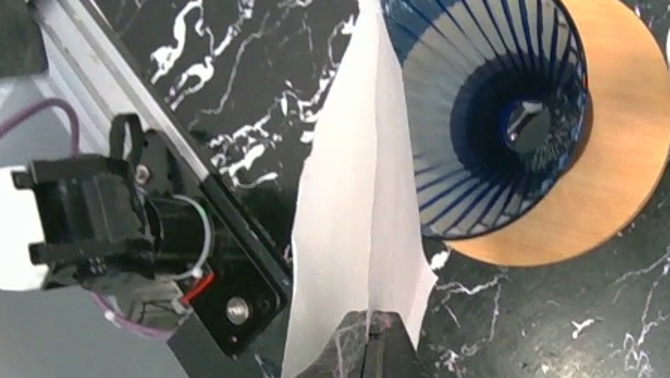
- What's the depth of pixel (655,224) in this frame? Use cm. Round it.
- 36 centimetres.
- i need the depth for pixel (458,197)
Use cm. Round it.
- 26 centimetres.
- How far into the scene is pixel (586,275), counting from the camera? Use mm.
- 377 millimetres.
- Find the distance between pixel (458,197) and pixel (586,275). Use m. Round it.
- 0.16 metres.
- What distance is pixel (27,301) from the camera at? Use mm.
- 641 millimetres.
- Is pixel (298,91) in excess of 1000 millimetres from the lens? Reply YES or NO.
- NO.
